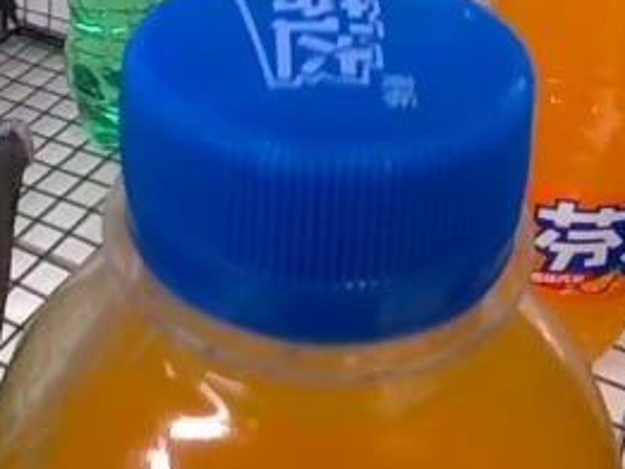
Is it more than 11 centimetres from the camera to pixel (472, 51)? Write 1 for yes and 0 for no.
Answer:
0
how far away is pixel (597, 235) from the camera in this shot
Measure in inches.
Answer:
Approximately 9.3 inches.
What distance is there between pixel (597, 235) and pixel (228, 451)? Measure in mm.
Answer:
Roughly 176 millimetres.
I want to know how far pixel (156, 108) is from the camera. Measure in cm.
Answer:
Looks like 6.5 centimetres.
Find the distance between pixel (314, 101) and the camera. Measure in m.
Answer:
About 0.065 metres.
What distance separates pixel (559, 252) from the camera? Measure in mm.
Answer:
Maybe 239 millimetres.
